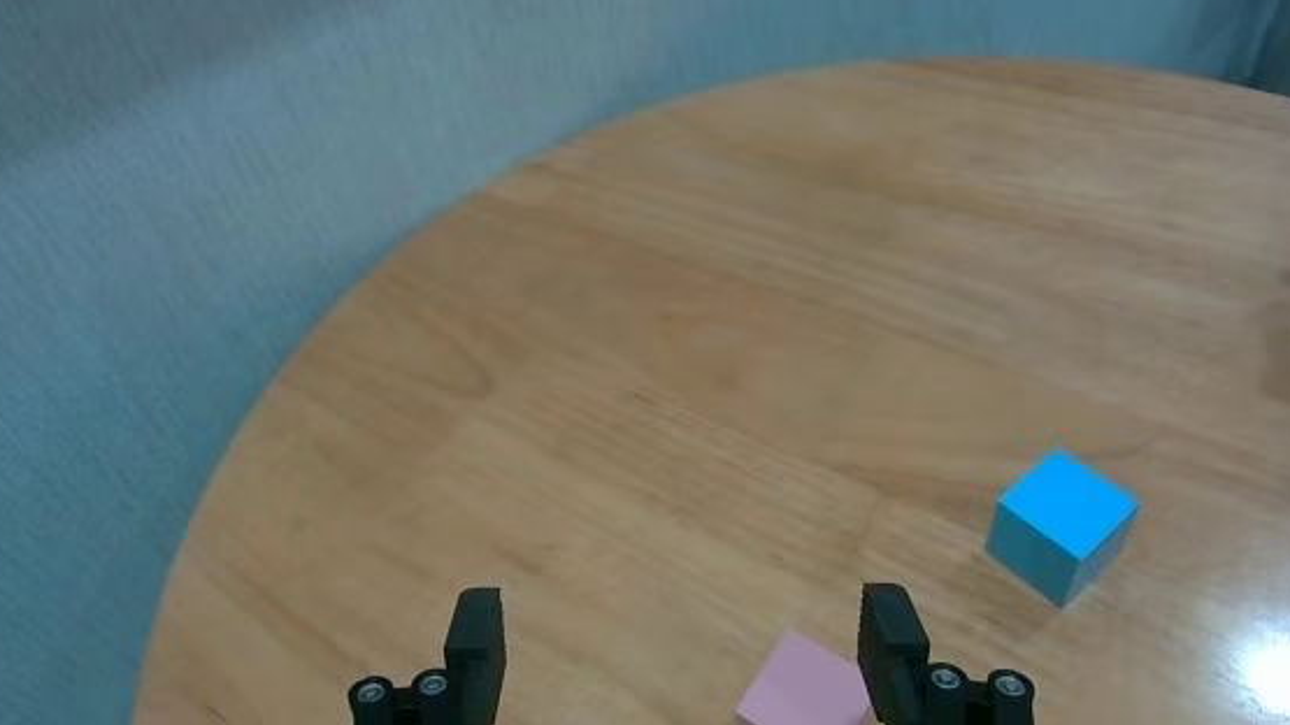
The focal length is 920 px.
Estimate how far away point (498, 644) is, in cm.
16.1
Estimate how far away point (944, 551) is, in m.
0.310
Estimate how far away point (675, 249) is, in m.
0.439
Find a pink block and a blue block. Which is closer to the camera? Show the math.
Pink block: at (803, 712), depth: about 25.0 cm
Blue block: at (1061, 526), depth: about 27.6 cm
Compare the depths: 25.0 < 27.6
Closer: pink block
